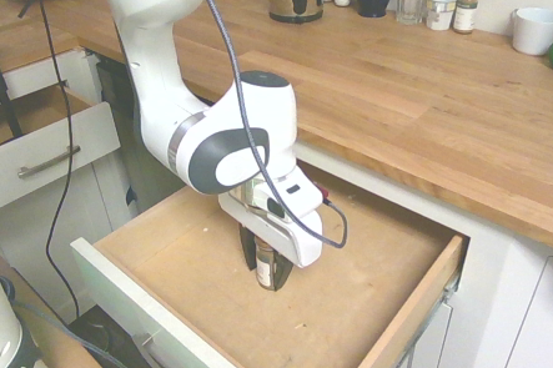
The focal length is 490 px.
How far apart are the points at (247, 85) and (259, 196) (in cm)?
15.5
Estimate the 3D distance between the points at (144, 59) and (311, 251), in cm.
33.0
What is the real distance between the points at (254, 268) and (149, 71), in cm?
37.9
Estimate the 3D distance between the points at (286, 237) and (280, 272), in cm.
8.7
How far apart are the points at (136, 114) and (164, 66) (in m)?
0.076
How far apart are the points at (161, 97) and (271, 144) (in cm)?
15.1
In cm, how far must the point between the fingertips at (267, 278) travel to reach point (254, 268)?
2.9
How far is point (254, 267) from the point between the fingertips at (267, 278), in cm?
2.9
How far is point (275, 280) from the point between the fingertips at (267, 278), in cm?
4.2
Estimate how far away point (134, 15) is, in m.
0.465
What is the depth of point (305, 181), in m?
0.670
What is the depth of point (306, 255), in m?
0.654
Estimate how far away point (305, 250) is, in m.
0.649
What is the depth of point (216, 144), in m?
0.548
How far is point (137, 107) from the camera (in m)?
0.617
